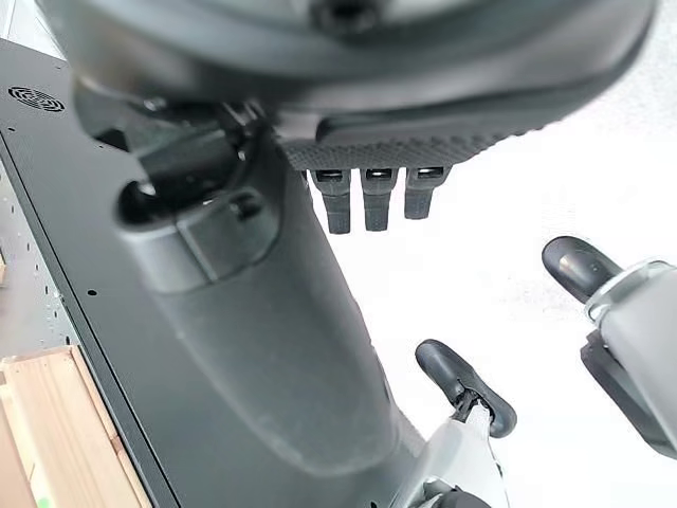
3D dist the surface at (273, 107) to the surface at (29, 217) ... 649 mm
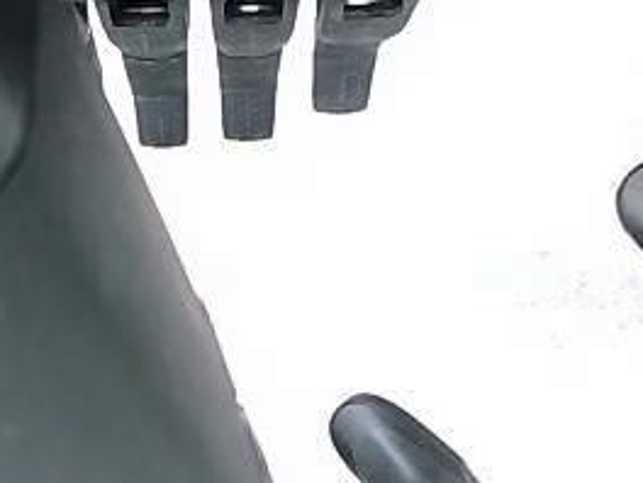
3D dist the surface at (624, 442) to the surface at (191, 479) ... 577 mm
